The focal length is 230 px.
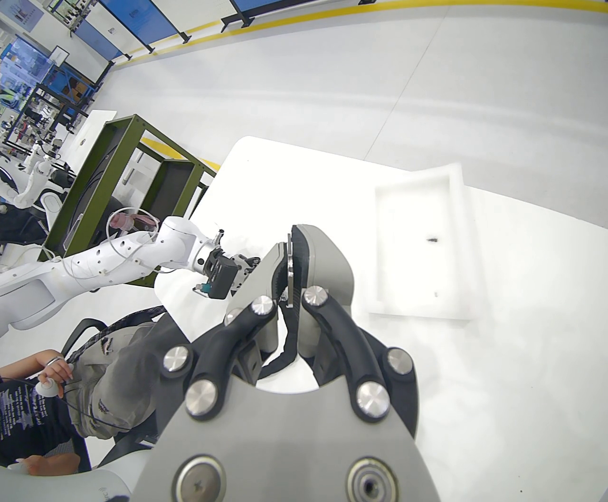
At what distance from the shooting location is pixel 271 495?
4.4 cm

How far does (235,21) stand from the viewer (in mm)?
2586

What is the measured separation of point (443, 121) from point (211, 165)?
1587 millimetres

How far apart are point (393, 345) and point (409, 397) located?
1.212 ft

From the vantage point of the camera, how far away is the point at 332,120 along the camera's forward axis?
138.1 centimetres

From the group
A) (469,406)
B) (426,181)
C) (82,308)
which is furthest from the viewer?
(82,308)

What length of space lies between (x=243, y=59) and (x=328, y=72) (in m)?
1.136

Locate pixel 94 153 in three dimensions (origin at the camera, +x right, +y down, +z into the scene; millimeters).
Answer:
(-903, -413, 1018)

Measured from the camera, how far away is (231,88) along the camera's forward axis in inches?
81.11

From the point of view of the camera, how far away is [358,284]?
436mm

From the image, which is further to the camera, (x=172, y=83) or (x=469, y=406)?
(x=172, y=83)

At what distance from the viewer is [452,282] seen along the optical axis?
352 millimetres

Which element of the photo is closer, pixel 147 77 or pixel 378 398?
pixel 378 398

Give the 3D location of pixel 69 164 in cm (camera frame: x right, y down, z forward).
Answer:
(-191.9, -68.7, 189.2)

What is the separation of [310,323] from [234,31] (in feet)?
11.489

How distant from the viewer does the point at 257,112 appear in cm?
175.6

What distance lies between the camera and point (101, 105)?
4.231 metres

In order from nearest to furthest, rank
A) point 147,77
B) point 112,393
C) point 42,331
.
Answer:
point 112,393 → point 42,331 → point 147,77

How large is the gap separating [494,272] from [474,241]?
5.9cm

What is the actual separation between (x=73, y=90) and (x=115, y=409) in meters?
6.774

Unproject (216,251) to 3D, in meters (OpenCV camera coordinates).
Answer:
(-0.148, 0.016, 0.452)

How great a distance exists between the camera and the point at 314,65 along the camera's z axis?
163.0 centimetres

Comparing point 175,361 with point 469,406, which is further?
point 469,406
